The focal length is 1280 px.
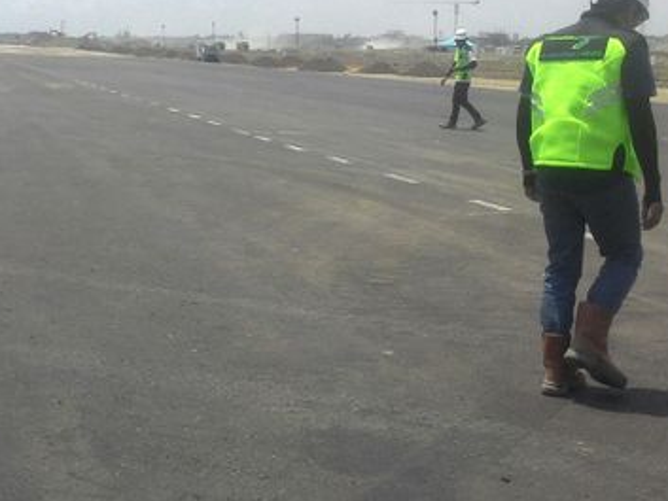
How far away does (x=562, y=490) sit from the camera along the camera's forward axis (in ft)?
17.2

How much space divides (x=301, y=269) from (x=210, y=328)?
210cm

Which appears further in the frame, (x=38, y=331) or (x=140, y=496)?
(x=38, y=331)

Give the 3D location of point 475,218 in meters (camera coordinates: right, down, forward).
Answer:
(1.36, -0.31, 12.59)

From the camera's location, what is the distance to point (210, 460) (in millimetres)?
5417

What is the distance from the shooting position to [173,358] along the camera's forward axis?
7023 mm

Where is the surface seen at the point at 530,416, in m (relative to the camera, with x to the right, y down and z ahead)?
(0.93, 0.79, 6.20)

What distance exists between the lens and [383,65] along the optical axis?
77707mm

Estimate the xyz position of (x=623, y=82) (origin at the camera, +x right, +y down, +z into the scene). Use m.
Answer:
(1.37, -0.80, 6.27)

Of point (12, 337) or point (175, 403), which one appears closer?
point (175, 403)

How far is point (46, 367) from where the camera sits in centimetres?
678

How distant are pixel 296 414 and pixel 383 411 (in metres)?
0.43

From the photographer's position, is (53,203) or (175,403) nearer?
(175,403)

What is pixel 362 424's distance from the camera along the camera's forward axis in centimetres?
597

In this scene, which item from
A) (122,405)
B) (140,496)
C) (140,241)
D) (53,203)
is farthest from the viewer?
(53,203)

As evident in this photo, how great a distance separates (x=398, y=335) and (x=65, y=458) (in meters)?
2.81

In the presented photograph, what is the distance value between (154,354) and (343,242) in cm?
404

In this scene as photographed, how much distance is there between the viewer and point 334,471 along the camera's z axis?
17.5 ft

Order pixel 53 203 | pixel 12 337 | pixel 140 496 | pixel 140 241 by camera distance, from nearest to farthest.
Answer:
pixel 140 496, pixel 12 337, pixel 140 241, pixel 53 203

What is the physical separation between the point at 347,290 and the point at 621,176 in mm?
2935

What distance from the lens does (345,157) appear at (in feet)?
60.3

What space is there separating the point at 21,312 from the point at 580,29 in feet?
12.6

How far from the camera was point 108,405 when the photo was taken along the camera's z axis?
20.1 ft
